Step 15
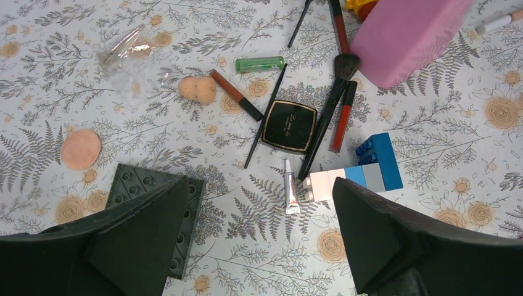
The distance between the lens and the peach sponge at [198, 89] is 35.4 cm.
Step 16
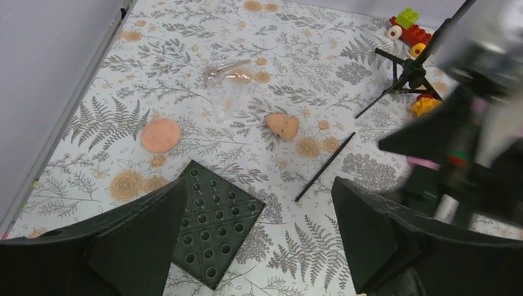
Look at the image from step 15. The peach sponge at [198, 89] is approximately 3.3 cm in width.
